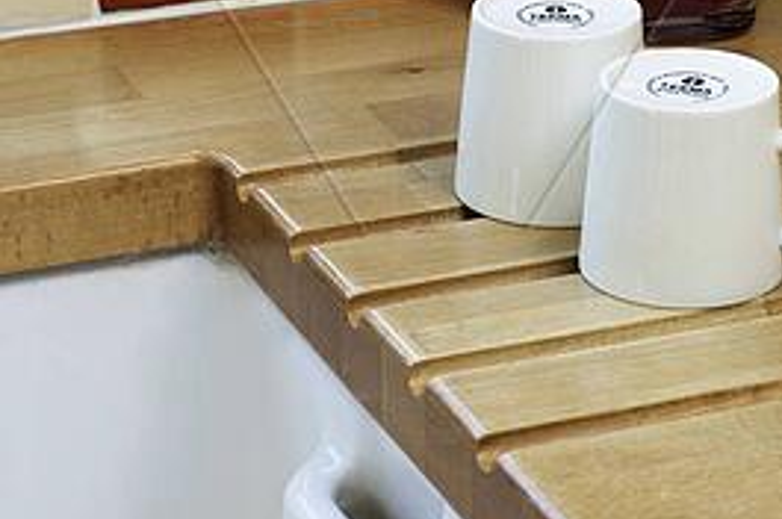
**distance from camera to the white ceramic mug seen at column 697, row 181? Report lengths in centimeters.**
Approximately 155.7 cm.

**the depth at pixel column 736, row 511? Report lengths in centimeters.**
Looks like 144.9 cm.

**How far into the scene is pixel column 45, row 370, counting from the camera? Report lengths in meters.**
It's roughly 1.754 m from the lens.

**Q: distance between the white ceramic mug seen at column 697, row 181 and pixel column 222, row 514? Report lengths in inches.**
Straight line: 13.0 in.

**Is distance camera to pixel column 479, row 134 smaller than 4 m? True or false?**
true

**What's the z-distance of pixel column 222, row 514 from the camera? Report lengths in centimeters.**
The camera is 179.4 cm from pixel column 222, row 514.

